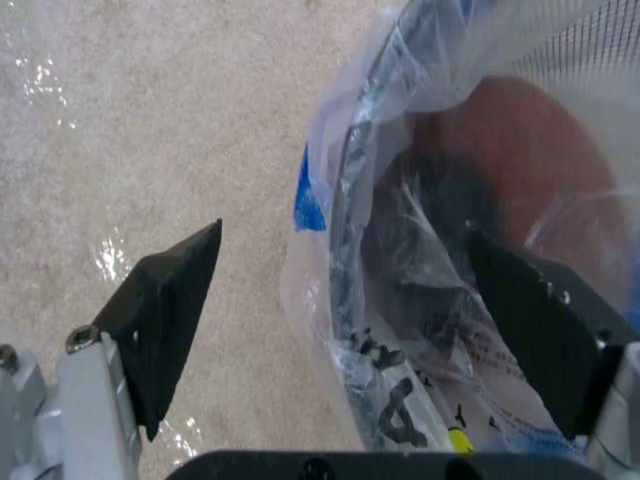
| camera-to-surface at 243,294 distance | 380mm |
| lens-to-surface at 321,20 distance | 388mm |
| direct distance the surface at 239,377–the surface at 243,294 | 72mm |
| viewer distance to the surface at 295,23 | 389mm |
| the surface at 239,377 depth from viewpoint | 377mm |
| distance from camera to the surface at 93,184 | 390mm |
